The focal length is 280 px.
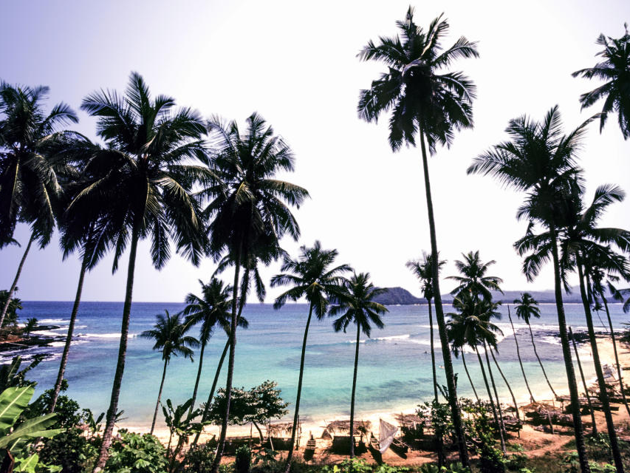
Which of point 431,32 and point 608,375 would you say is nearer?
point 431,32

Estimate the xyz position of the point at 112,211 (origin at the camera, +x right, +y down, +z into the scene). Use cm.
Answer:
(-740, -91, 1065)

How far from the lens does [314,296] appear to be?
1799cm

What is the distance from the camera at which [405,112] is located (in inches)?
424

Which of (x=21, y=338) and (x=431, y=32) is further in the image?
(x=21, y=338)

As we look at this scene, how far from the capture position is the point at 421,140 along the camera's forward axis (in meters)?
11.0

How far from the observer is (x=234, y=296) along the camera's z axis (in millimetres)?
13463

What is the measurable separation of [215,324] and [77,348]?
56836 mm

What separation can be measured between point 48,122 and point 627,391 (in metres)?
50.7

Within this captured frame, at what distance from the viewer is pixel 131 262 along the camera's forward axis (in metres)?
10.4

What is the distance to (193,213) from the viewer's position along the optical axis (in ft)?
34.4

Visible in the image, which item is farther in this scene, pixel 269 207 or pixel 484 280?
pixel 484 280

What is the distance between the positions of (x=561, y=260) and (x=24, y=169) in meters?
22.8

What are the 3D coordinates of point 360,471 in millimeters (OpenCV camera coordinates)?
(1094, 5540, 6677)

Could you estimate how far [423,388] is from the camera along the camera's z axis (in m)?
37.1

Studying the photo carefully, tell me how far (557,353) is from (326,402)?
53.8 meters

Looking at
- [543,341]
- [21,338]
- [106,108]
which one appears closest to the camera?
[106,108]

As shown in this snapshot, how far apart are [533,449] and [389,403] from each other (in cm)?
1584

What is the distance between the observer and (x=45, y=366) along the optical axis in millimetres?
42934

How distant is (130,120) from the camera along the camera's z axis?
33.9 feet

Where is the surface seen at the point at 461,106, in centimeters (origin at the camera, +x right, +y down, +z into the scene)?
(583, -516, 1105)

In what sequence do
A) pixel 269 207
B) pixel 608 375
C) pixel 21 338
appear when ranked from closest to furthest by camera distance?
pixel 269 207, pixel 608 375, pixel 21 338

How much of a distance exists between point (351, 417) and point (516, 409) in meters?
16.6
